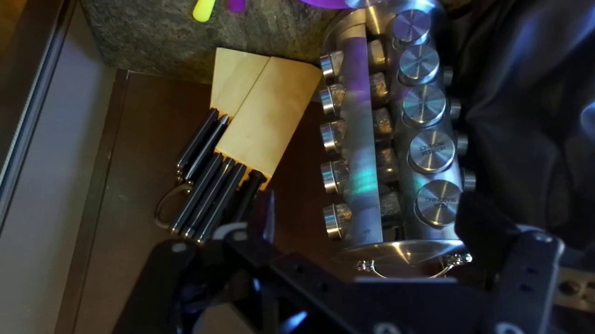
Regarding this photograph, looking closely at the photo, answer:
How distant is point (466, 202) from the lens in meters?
0.15

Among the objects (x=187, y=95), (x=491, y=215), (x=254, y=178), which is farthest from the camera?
(x=187, y=95)

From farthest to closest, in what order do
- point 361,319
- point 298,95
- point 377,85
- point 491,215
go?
1. point 298,95
2. point 377,85
3. point 491,215
4. point 361,319

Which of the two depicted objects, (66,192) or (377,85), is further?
(66,192)

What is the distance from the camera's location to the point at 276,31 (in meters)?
0.53

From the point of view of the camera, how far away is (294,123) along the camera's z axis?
0.53 m

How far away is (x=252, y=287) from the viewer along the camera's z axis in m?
0.10

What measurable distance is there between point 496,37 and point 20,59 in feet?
2.52

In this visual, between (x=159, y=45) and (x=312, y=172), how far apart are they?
33.1 cm

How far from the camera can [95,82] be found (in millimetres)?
592

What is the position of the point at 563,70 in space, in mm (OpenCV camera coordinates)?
(339, -126, 439)

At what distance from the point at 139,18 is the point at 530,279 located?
0.57 metres

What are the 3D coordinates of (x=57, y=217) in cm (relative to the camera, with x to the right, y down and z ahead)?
(-35.0, 7.1, 49.3)

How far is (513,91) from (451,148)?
19.1cm

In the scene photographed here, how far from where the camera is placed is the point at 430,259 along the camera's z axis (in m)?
0.37

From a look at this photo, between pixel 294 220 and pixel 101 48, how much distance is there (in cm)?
42.9

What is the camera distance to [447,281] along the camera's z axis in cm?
9.8

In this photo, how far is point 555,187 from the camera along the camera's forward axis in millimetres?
394

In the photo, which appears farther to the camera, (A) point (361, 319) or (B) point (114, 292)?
(B) point (114, 292)

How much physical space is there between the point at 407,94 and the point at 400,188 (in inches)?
4.24

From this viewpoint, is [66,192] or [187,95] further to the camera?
[187,95]

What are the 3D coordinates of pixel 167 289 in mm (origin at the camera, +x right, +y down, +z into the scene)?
(-34, 32, 89)

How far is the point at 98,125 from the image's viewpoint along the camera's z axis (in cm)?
56.1
